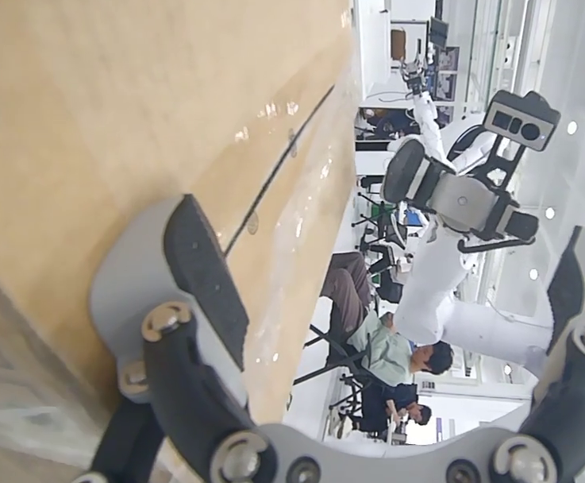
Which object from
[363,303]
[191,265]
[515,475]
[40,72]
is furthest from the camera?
[363,303]

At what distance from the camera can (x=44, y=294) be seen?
0.265 ft

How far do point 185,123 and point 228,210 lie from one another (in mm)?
39

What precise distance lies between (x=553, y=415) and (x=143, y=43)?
0.119 metres

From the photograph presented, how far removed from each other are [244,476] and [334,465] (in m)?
0.013

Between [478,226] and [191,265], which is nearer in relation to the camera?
[191,265]

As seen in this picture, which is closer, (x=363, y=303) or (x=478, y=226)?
(x=478, y=226)

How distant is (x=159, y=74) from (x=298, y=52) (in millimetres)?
120

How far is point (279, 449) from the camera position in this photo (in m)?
0.063

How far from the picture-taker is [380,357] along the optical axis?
2.563 m

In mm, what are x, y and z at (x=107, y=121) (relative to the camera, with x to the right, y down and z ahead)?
(-40, -26, 90)

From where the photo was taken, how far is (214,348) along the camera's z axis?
0.282ft

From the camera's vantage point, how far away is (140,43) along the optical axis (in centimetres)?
9.6

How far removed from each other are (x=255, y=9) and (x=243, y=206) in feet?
0.258

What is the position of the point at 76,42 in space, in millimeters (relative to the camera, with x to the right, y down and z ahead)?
(-42, -39, 80)

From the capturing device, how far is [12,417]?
11.5 cm

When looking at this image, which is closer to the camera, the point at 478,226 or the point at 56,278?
the point at 56,278

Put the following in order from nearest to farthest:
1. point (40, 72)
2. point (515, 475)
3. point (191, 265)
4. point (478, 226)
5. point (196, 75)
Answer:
point (515, 475)
point (40, 72)
point (191, 265)
point (196, 75)
point (478, 226)

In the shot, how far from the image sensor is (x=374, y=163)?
2.082 metres

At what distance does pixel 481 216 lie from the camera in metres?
0.318

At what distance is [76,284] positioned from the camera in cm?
8.7

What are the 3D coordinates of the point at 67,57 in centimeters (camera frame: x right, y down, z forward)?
(-4.3, -3.5, 7.8)

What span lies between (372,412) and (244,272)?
3395mm
